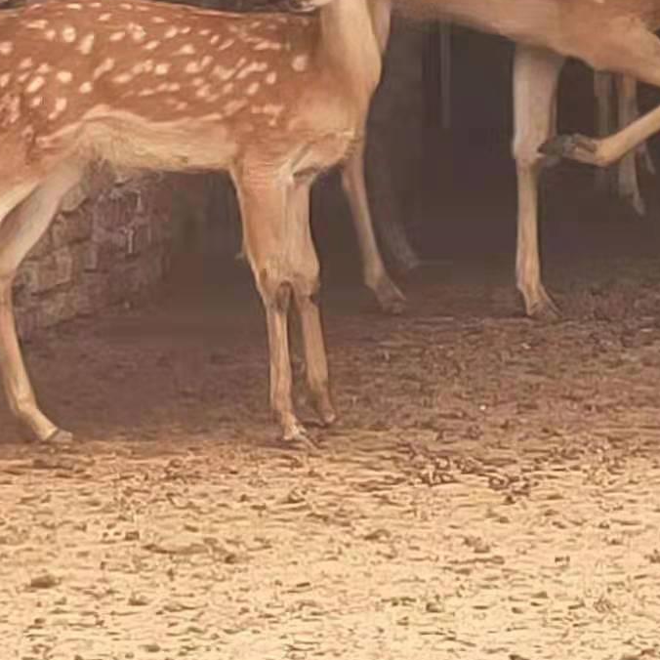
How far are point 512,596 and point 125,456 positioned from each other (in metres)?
1.37

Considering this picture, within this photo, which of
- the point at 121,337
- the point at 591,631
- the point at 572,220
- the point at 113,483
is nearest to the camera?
the point at 591,631

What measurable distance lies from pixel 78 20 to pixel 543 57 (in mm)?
1837

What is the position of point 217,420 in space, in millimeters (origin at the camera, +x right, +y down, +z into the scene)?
(-244, 195, 7225)

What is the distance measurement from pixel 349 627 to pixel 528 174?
299 cm

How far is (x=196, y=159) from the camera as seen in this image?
6964 mm

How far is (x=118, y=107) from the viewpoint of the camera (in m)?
6.88

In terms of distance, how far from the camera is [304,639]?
18.0 feet

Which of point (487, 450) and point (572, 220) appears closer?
point (487, 450)

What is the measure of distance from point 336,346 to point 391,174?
1.40m

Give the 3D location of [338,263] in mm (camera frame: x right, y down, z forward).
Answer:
(23, -186, 9297)

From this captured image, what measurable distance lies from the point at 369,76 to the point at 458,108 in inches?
183

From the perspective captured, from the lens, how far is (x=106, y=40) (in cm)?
687

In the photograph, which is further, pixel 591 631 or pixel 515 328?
pixel 515 328

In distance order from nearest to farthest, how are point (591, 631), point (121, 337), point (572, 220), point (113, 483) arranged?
point (591, 631) → point (113, 483) → point (121, 337) → point (572, 220)

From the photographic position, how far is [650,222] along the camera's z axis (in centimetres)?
984

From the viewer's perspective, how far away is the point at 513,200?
1033 centimetres

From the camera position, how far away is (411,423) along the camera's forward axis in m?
7.15

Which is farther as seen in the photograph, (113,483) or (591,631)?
(113,483)

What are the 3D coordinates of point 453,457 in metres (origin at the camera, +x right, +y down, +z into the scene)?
(0.25, 0.26, 6.81)

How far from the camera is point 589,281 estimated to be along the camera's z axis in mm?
8836

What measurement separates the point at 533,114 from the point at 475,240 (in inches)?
50.3

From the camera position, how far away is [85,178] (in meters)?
8.23
